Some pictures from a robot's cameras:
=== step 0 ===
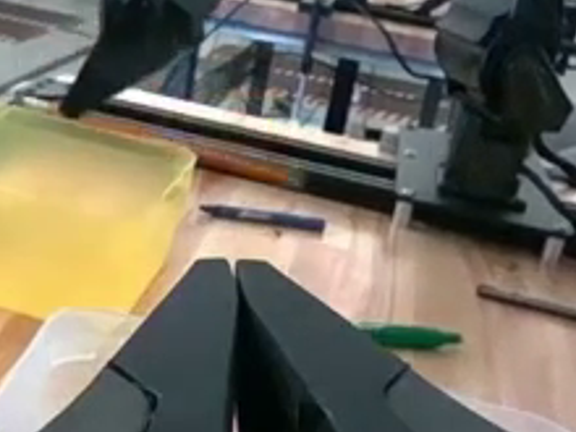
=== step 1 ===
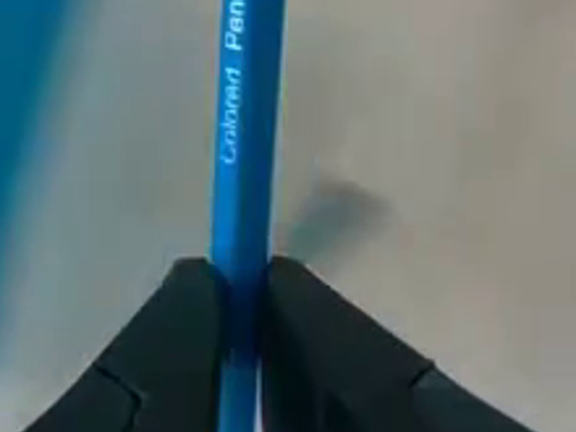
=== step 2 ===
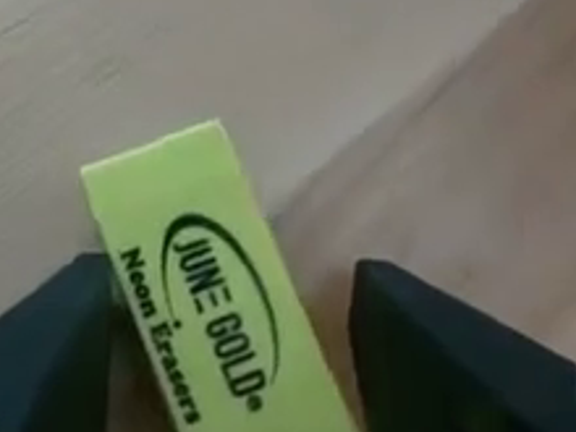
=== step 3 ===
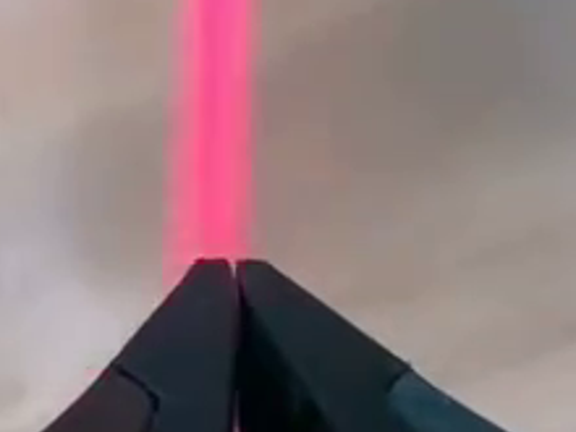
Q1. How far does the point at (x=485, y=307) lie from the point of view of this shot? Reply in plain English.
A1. Close to 15.5 cm.

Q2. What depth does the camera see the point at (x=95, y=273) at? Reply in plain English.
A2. Around 15.7 cm.

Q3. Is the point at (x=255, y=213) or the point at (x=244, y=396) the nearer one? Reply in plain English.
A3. The point at (x=244, y=396) is in front.

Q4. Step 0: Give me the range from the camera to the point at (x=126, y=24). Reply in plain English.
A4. I'd say 49.9 cm.

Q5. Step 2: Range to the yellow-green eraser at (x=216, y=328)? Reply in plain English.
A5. Its depth is about 10.1 cm.

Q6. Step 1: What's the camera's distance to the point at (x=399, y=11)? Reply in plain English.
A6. Roughly 25.2 cm from the viewpoint.

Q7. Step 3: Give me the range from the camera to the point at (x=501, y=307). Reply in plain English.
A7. Maybe 15.4 cm.

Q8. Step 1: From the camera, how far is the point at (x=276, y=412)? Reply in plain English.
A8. The point at (x=276, y=412) sits about 8.7 cm away.

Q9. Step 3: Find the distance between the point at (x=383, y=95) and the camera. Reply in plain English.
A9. 14.9 cm.

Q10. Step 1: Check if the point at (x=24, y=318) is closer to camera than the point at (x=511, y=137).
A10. nope

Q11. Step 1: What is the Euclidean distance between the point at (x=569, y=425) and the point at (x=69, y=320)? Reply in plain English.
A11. roughly 15.7 cm

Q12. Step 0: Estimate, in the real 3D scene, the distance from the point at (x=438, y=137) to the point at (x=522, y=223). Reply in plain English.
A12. Somewhere around 15.3 cm.

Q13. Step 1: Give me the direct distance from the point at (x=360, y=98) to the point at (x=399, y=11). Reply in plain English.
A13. About 2.8 cm apart.

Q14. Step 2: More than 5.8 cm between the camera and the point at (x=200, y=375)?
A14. yep

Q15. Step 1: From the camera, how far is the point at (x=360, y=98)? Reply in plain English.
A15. 25.7 cm or so.

